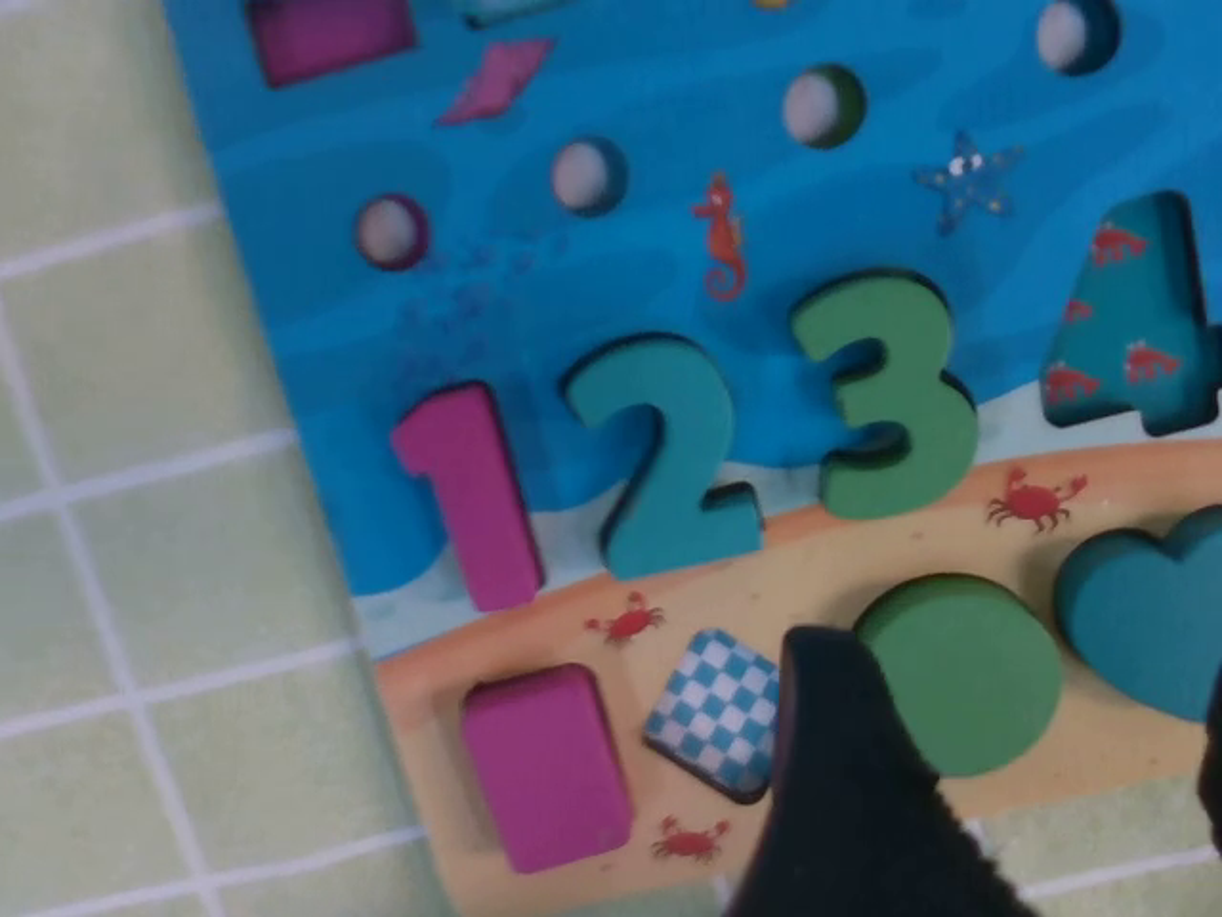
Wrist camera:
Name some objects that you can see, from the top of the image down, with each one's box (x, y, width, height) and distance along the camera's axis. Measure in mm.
blue wooden puzzle board: [166, 0, 1056, 659], 187 mm
green number three: [792, 275, 186, 245], 183 mm
teal number two: [565, 336, 197, 243], 190 mm
pink number one: [391, 384, 151, 227], 188 mm
teal heart block: [1054, 506, 168, 216], 191 mm
green circle block: [857, 575, 205, 203], 195 mm
pink rectangle block: [462, 665, 170, 208], 199 mm

